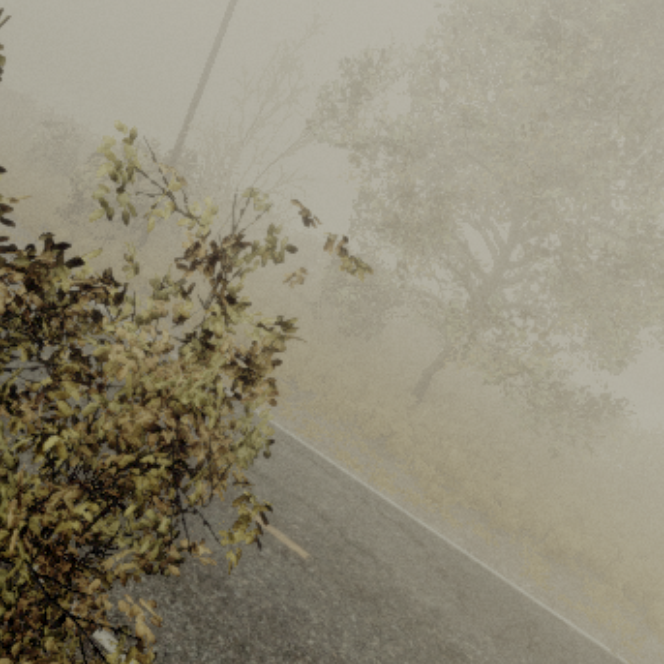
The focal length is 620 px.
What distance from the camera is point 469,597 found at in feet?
36.5

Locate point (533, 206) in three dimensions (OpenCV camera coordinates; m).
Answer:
(4.58, -2.89, 15.33)

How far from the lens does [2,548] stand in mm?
3187

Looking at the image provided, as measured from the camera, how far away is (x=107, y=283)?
4703 mm

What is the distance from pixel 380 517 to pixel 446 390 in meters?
10.8

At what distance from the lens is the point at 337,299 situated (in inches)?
806

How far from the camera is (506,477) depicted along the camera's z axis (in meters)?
17.1

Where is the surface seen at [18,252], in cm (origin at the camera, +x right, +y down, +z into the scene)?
(-192, -48, 359)

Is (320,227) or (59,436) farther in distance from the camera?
(320,227)

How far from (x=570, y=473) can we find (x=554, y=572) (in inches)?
256

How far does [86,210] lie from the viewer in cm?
2232

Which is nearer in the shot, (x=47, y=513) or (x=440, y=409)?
(x=47, y=513)

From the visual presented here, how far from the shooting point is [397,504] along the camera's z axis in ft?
43.6

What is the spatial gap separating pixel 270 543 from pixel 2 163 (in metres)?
21.9

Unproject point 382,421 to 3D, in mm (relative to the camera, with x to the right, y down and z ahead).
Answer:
(1270, 2459, 17034)

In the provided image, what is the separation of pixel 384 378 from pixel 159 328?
7.15m

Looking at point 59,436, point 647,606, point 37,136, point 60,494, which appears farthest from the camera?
point 37,136

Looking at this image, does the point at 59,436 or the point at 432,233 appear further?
the point at 432,233

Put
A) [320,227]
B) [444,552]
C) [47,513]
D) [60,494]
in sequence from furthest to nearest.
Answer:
[320,227]
[444,552]
[60,494]
[47,513]

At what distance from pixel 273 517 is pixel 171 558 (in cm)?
545

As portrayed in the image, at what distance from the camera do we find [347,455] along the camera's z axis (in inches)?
561
